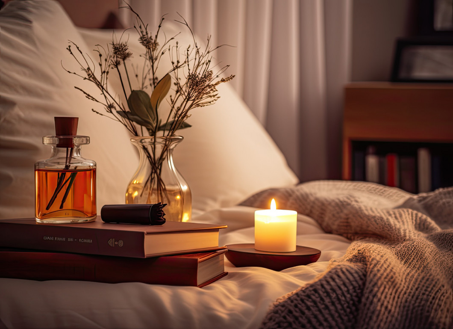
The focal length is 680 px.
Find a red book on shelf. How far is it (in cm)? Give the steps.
Position in the image: (392, 170)
Endpoints: (392, 152), (393, 186)
Size in the image = √((393 - 392)² + (186 - 152)²) = 34 px
True size ≈ 12.5 cm
Distance from the camera = focal length × true size / size in the image = 680 × 12.5 / 34 = 250.0 cm
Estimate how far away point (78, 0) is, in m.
1.826
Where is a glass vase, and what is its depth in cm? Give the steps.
Position in the image: (160, 178)
Endpoints: (145, 136), (175, 221)
Size in the image = √((175 - 145)² + (221 - 136)²) = 90 px
True size ≈ 16.0 cm
Distance from the camera = focal length × true size / size in the image = 680 × 16.0 / 90 = 120.9 cm
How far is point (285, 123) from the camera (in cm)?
279.2
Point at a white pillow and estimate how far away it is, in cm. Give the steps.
Position in the image: (214, 138)
Endpoints: (93, 29), (260, 189)
Size in the image = √((260 - 93)² + (189 - 29)²) = 231 px
True size ≈ 55.9 cm
Distance from the camera = focal length × true size / size in the image = 680 × 55.9 / 231 = 164.6 cm
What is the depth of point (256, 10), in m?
2.708
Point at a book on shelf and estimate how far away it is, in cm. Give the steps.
Position in the image: (424, 170)
Endpoints: (423, 147), (424, 192)
Size in the image = √((424 - 423)² + (192 - 147)²) = 45 px
True size ≈ 16.5 cm
Distance from the camera = focal length × true size / size in the image = 680 × 16.5 / 45 = 249.3 cm
